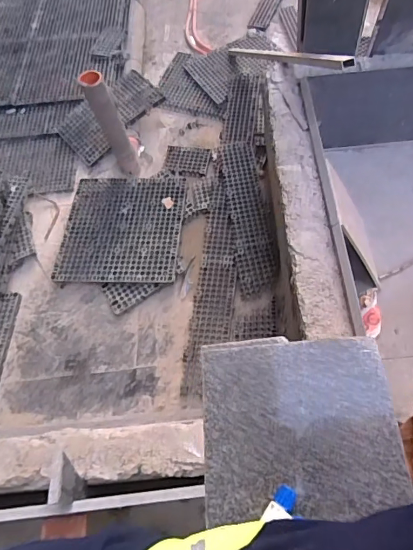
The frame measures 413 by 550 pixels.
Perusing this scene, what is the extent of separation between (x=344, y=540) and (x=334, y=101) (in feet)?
4.744

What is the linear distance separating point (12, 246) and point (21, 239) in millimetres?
54

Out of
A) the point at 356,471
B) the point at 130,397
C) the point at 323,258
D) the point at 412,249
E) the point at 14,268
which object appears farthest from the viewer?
the point at 14,268

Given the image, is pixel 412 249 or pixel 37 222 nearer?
pixel 412 249

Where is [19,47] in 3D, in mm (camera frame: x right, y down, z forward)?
(-1003, -1237, 2261)

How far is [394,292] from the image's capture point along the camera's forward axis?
1.354m

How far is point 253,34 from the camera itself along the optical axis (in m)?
2.111

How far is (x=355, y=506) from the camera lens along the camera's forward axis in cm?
37.7

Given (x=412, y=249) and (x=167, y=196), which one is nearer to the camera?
(x=412, y=249)

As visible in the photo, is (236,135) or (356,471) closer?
(356,471)

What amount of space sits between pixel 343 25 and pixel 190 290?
3.535ft

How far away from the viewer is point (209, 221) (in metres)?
1.768

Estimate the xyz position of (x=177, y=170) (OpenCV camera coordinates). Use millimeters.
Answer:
(-123, -475, 1882)

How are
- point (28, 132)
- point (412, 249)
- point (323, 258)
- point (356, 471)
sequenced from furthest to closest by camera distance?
point (28, 132), point (412, 249), point (323, 258), point (356, 471)

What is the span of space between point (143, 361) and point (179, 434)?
638mm

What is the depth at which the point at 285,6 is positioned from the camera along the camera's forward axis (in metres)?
2.136

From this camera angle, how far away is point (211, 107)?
6.480 feet

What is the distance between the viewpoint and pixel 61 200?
1.936 meters

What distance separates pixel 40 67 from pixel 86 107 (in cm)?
49.7

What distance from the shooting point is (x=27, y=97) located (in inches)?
84.97

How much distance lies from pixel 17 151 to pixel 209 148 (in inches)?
35.86

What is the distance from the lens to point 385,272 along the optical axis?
1390 mm

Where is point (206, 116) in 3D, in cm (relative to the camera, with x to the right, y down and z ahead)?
(0.3, -77.2, 198.8)
